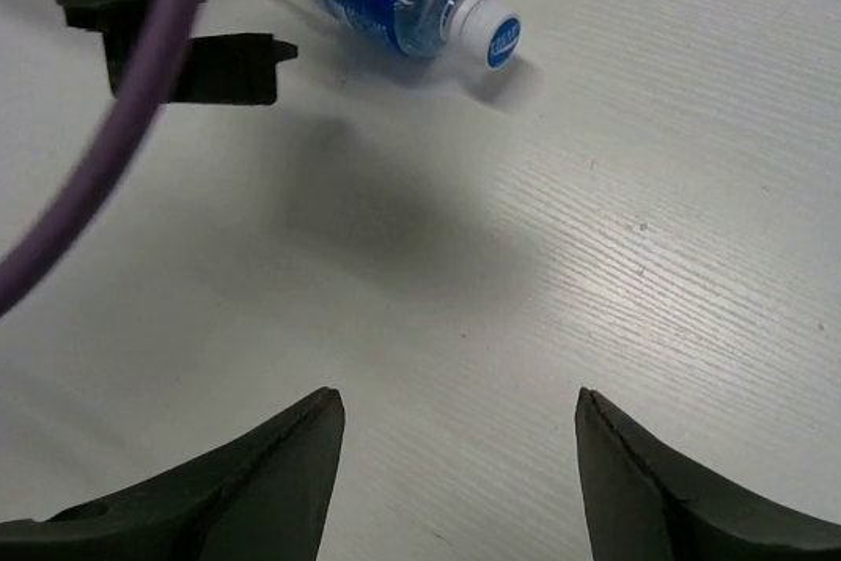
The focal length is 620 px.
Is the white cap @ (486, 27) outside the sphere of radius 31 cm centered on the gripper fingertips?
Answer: No
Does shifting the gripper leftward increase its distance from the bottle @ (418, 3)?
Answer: No
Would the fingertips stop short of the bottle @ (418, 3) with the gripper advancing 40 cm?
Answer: No
